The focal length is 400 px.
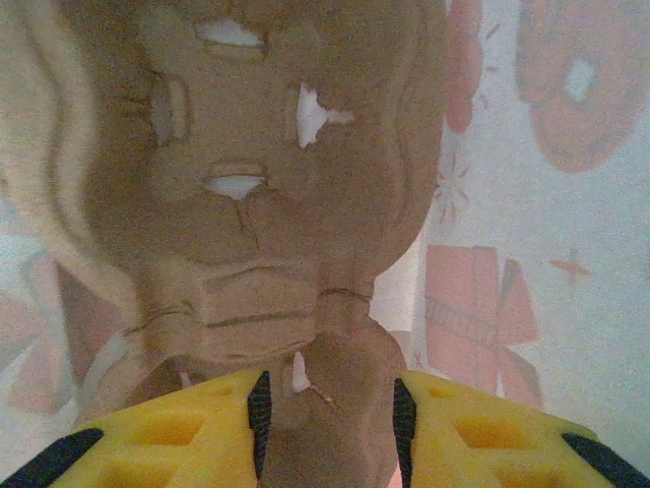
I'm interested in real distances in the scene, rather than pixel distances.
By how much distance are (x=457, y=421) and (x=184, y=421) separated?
0.05 m

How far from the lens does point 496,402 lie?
0.235 feet

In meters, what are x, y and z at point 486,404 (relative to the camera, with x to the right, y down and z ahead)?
(0.029, 0.029, 0.071)

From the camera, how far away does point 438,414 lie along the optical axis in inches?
2.66

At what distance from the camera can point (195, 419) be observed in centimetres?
6.9

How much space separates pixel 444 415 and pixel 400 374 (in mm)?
19

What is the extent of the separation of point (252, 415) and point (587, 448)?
56 mm

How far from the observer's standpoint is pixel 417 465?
0.234 feet

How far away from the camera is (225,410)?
0.226ft

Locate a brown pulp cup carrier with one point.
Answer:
[265, 203]

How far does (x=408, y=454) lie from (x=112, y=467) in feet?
0.17

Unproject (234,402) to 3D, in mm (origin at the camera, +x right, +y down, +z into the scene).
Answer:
(-17, 29, 72)

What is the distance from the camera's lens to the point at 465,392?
7.5 cm

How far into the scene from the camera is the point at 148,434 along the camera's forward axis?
0.07 metres

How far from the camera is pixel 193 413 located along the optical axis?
0.07m
